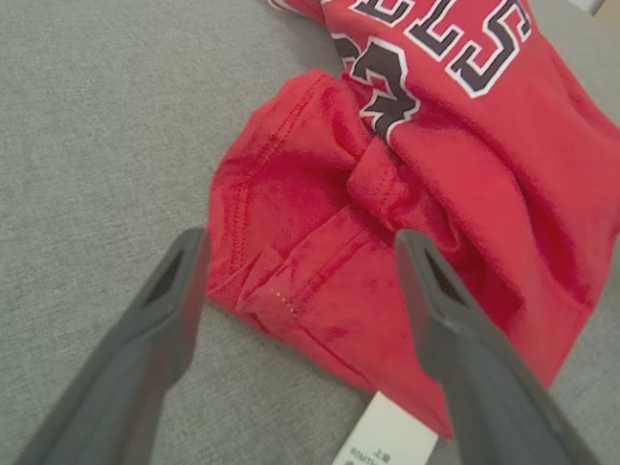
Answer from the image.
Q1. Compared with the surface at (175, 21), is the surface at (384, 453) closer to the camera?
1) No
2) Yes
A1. 2) Yes

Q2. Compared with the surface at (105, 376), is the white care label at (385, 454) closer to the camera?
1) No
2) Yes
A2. 1) No

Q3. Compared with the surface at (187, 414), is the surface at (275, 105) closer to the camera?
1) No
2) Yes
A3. 1) No

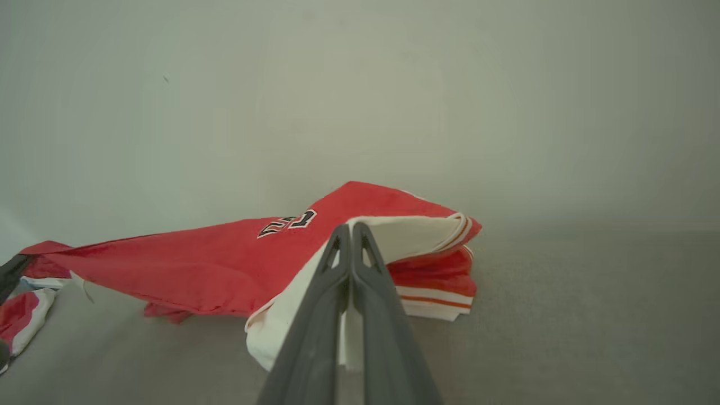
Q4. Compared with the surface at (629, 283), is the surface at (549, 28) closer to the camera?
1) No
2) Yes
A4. 1) No

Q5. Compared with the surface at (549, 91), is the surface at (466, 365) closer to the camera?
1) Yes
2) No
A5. 1) Yes

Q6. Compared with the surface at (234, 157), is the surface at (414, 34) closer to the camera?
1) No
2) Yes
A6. 2) Yes

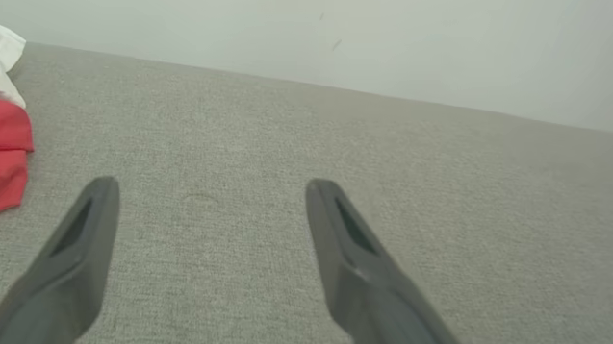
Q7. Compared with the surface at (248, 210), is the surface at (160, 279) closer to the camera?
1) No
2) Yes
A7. 2) Yes

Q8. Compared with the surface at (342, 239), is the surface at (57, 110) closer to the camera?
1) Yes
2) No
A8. 2) No

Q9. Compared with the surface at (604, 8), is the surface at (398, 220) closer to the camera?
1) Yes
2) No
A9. 1) Yes

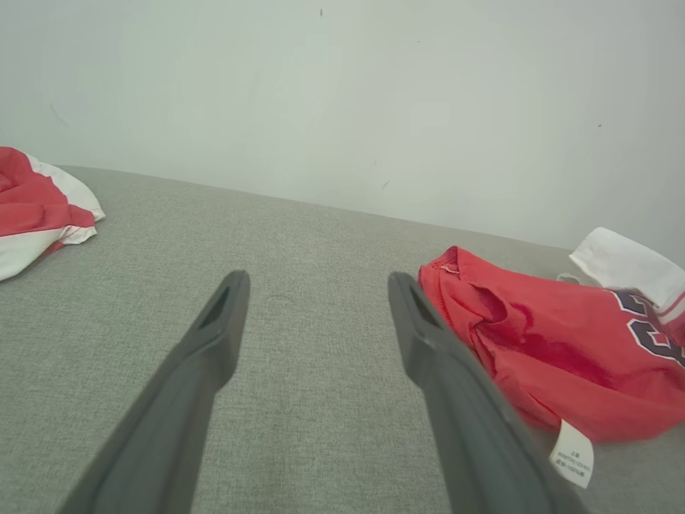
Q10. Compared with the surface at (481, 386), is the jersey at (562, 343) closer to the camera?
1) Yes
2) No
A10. 2) No

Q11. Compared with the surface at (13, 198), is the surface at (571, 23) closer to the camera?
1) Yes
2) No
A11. 2) No

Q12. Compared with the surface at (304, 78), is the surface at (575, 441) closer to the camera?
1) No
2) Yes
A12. 2) Yes

